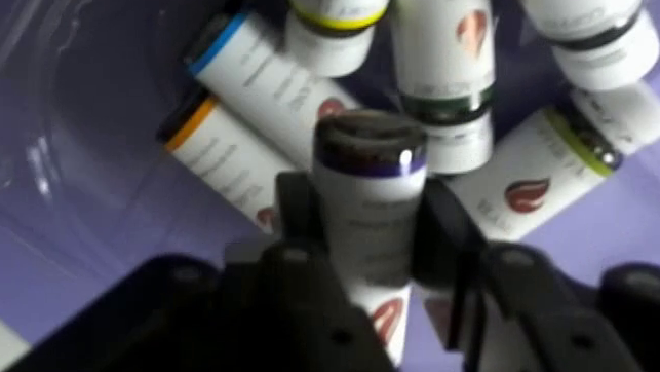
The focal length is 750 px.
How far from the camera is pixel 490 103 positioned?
0.197 m

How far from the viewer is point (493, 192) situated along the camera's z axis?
8.06 inches

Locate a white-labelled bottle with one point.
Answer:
(373, 229)

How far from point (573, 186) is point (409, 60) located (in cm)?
5.2

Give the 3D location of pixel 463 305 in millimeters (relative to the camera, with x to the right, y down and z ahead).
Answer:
(24, 22, 147)

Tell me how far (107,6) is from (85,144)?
4.7 cm

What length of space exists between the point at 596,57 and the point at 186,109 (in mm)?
103

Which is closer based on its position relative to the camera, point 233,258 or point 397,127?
point 233,258

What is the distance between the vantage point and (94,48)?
21.5 cm

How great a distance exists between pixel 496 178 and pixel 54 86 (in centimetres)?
13.2

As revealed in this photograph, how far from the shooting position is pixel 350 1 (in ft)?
0.549

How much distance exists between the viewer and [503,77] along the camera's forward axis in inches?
8.06

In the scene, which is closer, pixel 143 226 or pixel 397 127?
pixel 397 127

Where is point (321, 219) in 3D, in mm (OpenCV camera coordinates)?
(-2, 7, 161)

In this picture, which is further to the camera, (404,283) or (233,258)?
(404,283)

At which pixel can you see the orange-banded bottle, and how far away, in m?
[226, 161], 0.205 m

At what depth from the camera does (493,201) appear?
0.205 m

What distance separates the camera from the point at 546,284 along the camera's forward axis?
4.97 inches

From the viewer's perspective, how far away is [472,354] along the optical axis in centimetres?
14.3
